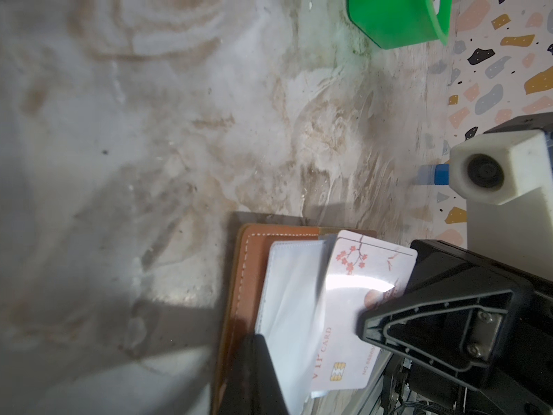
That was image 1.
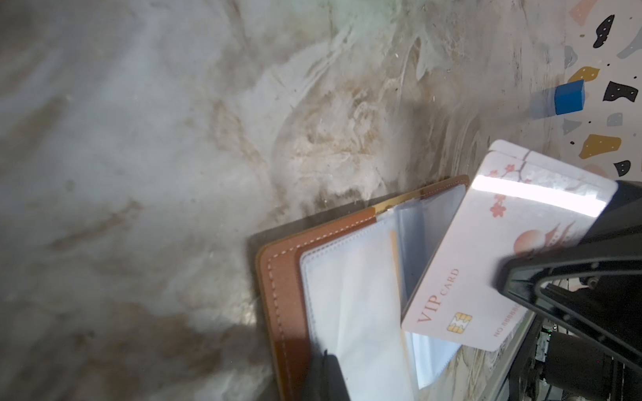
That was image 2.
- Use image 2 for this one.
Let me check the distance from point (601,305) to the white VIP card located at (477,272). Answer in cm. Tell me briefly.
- Straight line: 6.6 cm.
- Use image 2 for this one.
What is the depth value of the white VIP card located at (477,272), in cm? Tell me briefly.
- Close to 11.8 cm.
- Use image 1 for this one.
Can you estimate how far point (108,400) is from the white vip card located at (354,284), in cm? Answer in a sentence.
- I get 11.8 cm.
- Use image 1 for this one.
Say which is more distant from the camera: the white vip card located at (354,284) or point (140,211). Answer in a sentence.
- It would be the white vip card located at (354,284).
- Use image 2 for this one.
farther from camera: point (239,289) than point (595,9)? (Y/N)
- N
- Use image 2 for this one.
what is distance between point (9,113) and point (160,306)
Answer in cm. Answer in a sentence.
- I get 4.7 cm.
